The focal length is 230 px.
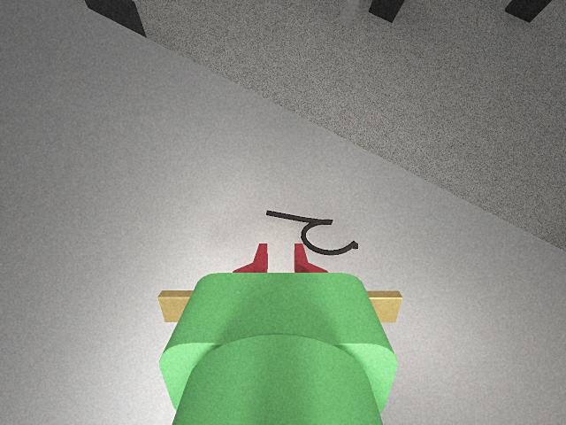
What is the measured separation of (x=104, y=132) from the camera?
1.029ft

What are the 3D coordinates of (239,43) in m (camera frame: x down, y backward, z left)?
(-0.996, -1.379, 0.259)

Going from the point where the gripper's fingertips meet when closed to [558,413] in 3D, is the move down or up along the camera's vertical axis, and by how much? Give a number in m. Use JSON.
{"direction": "down", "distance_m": 0.194}

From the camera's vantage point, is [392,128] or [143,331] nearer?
[143,331]

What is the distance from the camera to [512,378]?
27.0 centimetres

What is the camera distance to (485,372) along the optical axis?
0.879 ft

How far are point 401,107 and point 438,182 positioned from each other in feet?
1.69

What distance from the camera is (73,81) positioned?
33.8 centimetres

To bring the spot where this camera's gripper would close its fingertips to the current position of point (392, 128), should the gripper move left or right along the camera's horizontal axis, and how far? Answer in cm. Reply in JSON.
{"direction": "right", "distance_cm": 60.8}

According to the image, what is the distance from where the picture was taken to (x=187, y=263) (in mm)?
264

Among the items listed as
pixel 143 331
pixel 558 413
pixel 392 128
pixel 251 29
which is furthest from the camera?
pixel 251 29

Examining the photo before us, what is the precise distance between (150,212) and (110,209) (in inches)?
1.73

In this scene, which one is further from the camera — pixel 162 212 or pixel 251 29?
pixel 251 29

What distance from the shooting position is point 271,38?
1.45 metres

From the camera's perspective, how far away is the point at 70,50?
36.1 centimetres

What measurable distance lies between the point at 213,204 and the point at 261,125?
0.15m

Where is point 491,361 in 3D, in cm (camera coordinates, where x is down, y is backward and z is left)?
(17.5, -27.4, -24.4)

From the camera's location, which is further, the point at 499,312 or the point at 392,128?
the point at 392,128

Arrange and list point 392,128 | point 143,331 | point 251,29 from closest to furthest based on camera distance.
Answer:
point 143,331 → point 392,128 → point 251,29

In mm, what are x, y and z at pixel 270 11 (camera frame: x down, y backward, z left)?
(-1340, -1562, 86)

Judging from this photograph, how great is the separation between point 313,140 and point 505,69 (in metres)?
2.34

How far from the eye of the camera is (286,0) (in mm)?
1652

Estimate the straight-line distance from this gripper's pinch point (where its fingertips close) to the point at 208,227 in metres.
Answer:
0.14

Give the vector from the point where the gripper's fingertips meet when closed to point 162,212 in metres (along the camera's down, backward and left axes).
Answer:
(-0.032, -0.104, 0.144)

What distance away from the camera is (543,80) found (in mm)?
1777

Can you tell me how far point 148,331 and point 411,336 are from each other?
0.29m
